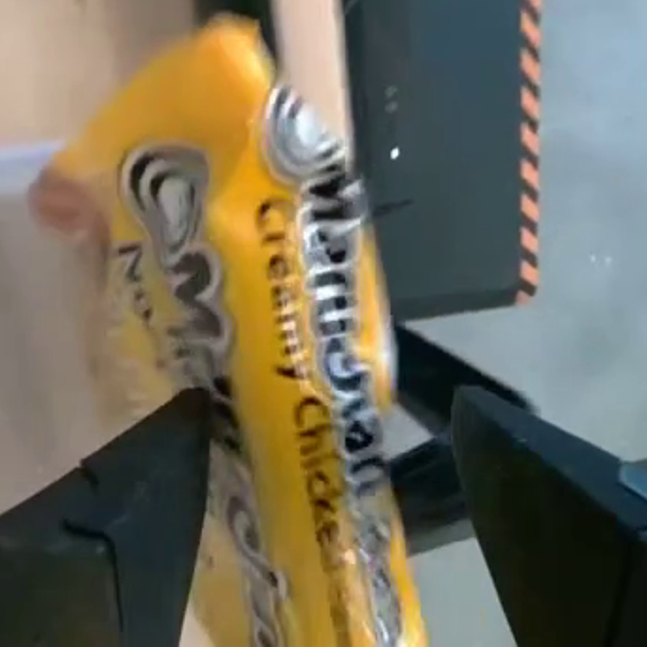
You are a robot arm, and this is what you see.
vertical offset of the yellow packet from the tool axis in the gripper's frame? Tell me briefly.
Shift 2 cm up to line up.
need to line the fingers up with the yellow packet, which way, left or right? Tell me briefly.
My answer: left.
